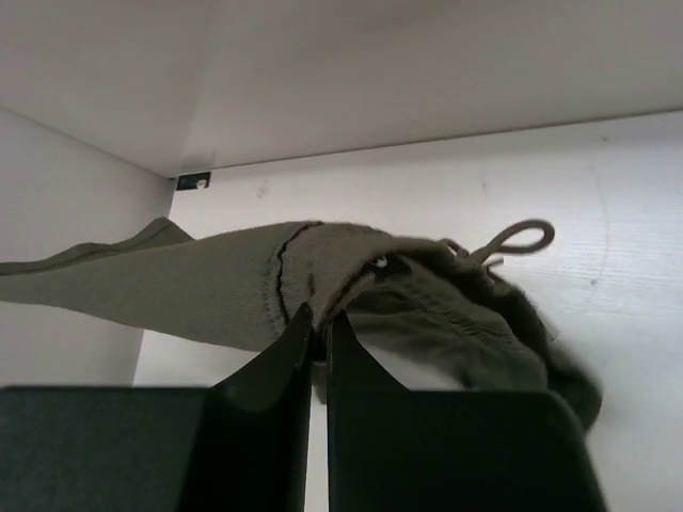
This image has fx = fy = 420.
**How much more distant than the spot at pixel x=359, y=192 is the spot at pixel x=61, y=209?**
The gap is 0.152 metres.

**Tell me how far into the scene the spot at pixel x=426, y=25 sits, measured from the camera.**
Its depth is about 0.351 metres.

**How far apart, point to point, are the spot at pixel x=191, y=73 and the spot at pixel x=426, y=25?**
Straight line: 0.283 metres.

**Who is nearer to the camera, the spot at pixel x=613, y=378 or the spot at pixel x=258, y=159?**
Looks like the spot at pixel x=613, y=378.

**how about the spot at pixel x=510, y=264, is it farther than 0.6 metres from the camera**
Nope

**Depth reading at the spot at pixel x=191, y=73?**
It's 0.486 metres away.

**distance from the spot at pixel x=258, y=159 to the spot at pixel x=359, y=192?**
Just about 0.224 metres.

